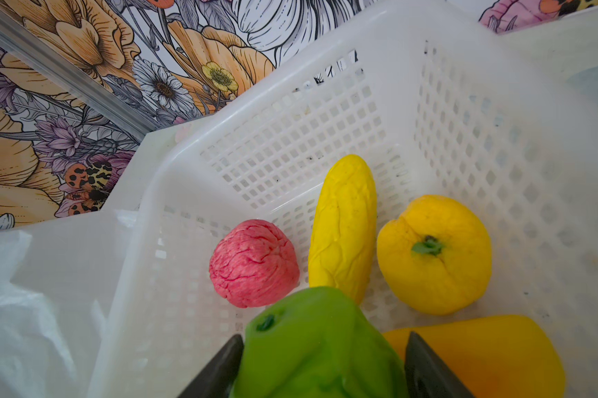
1. Retreating from the white lattice basket at pixel (305, 138): gripper down or up in the image?
[A] down
[B] up
[A] down
2. From the pink-red fruit at pixel (254, 263), is the gripper toward the left or right edge of the image?
[A] left
[B] right
[B] right
3. Which way — left or right — should the gripper slide to line up with the white lattice basket at pixel (305, 138)?
[A] left
[B] right
[A] left
4. Which is it in the photo: is the green fruit at pixel (315, 353) up or down from the white lattice basket at pixel (305, 138)?
[A] down
[B] up
[A] down
5. vertically in the picture, does the white lattice basket at pixel (305, 138) go down or up to reach the pink-red fruit at pixel (254, 263)?
[A] down
[B] up
[A] down
